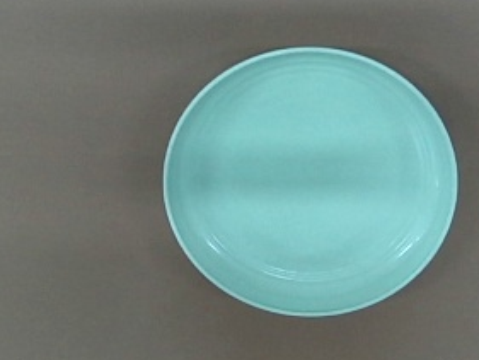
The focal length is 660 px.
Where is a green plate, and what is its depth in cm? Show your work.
Pixel: (311, 162)
Edges: (164, 182), (455, 182)
Apparent size = 455 - 164 = 291 px
Actual size ≈ 19.5 cm
Distance = focal length * actual size / apparent size = 660 * 19.5 / 291 = 44.2 cm
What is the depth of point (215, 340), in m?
0.516
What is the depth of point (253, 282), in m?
0.477
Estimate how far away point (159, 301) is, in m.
0.505
